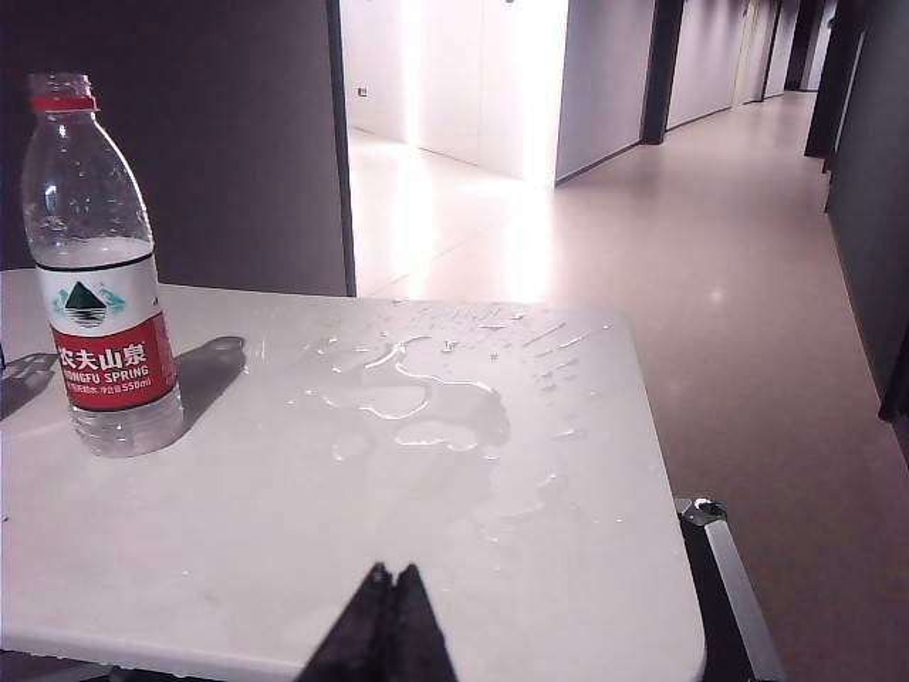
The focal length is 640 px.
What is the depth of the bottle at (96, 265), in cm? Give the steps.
Actual span ≈ 22.7 cm
Opposite edges: (49, 75), (143, 452)
Apparent span = sqrt((143 - 49)^2 + (452 - 75)^2) = 389 px
Distance from the camera = focal length * actual span / apparent span = 640 * 22.7 / 389 = 37.3 cm
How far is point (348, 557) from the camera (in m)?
0.337
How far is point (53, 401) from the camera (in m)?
0.484
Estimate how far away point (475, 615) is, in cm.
30.2
